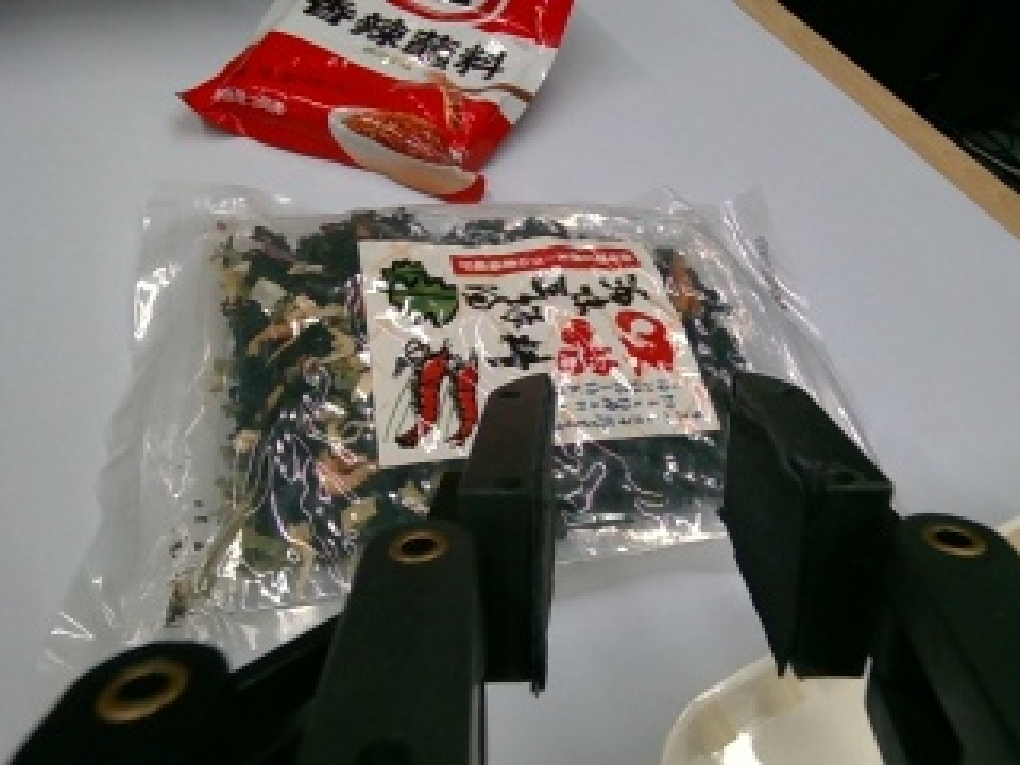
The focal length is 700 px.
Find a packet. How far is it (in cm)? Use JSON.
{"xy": [387, 87], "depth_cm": 34.7}
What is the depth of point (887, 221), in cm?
37.9
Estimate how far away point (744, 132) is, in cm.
40.7
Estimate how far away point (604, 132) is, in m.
0.383
